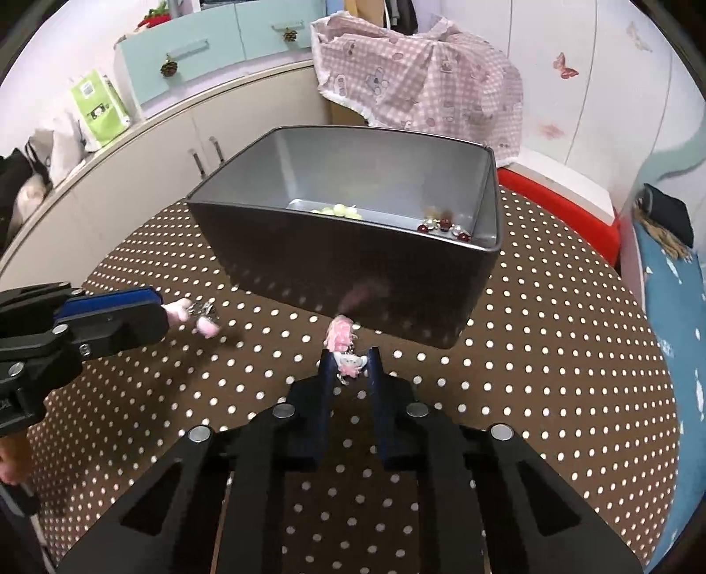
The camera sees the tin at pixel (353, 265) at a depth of 106 millimetres.
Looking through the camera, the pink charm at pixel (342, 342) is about 128 millimetres away.
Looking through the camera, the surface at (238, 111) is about 635 millimetres away.
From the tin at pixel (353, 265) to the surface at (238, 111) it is 821 millimetres.
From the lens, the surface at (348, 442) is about 108 millimetres away.
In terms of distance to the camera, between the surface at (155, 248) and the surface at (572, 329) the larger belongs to the surface at (155, 248).
